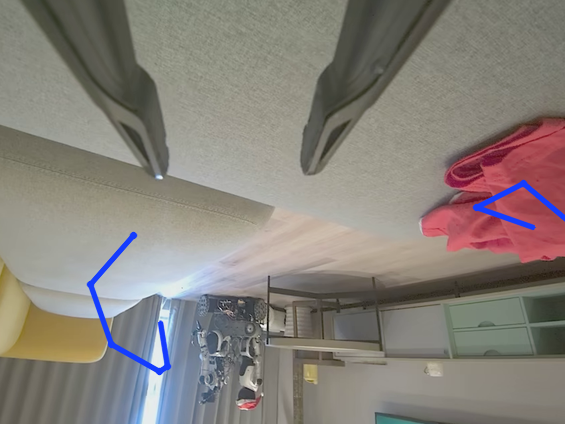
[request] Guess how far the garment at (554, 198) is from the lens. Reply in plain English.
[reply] Around 0.30 meters.
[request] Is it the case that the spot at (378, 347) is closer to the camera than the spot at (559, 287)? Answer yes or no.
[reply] No.
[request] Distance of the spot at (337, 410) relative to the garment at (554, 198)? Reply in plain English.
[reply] Estimated: 3.43 meters.
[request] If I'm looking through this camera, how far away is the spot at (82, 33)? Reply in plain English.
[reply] That's 0.05 meters.
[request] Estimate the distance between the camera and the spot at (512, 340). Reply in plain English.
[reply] Somewhere near 1.89 meters.
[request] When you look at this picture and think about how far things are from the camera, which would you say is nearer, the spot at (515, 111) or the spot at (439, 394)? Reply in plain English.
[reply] The spot at (515, 111) is nearer the lens.
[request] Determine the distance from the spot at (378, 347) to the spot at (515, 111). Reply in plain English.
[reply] My estimate is 2.16 meters.
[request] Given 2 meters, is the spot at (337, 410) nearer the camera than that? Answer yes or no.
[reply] No.
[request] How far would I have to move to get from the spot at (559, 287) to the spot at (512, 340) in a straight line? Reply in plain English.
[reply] Around 0.35 meters, point to point.
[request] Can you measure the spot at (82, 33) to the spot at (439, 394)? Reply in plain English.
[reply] Somewhere around 2.96 meters.
